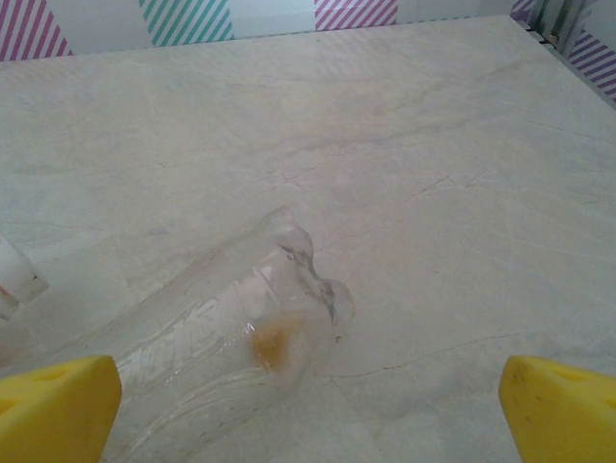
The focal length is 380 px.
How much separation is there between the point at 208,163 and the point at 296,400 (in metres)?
0.164

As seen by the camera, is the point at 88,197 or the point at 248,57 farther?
the point at 248,57

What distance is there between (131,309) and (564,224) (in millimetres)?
229

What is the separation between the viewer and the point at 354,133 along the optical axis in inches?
10.57

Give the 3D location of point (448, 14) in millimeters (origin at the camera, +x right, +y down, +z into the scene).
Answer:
(151, -234, 410)

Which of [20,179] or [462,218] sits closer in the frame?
[462,218]

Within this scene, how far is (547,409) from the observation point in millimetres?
77

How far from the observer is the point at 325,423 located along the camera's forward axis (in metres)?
0.146

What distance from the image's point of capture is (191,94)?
316mm

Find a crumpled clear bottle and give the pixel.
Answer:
(232, 338)

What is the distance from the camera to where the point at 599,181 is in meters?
0.225

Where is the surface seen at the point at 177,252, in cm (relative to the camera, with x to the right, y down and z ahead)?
(-7.1, 1.1, 20.6)

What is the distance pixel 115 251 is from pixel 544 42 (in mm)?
454

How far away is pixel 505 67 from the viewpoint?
318 millimetres

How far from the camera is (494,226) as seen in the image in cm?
20.7

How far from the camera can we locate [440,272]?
0.189 meters

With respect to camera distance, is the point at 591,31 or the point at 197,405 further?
the point at 591,31

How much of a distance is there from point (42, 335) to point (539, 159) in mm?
295
